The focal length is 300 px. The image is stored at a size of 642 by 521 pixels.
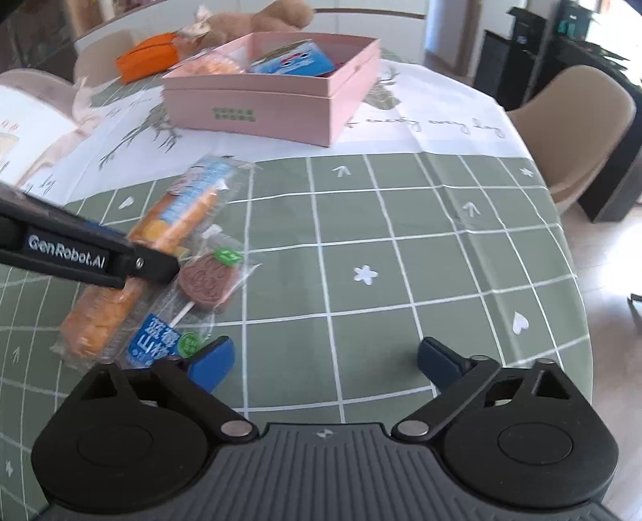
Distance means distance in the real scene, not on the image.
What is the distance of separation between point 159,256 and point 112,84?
0.654 m

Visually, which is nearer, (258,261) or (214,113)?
(258,261)

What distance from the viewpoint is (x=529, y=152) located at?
818 millimetres

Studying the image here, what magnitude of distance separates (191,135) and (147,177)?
0.072m

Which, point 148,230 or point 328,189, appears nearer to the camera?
point 148,230

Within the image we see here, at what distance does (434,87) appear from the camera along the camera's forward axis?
347 millimetres

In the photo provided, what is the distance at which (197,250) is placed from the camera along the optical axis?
0.629 ft

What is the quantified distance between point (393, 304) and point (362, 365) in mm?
41

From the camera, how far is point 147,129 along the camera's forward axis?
29.7 centimetres

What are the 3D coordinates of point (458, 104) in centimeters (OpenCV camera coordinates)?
(17.7, -21.6, 32.0)

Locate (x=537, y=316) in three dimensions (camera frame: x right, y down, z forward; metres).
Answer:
(0.142, 0.031, 0.161)

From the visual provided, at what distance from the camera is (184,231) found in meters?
0.173

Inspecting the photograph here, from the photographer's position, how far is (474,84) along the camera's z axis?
1.741m

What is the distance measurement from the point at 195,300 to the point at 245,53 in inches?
14.98

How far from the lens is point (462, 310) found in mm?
166

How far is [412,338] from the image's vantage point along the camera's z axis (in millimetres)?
158

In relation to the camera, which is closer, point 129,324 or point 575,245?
point 129,324
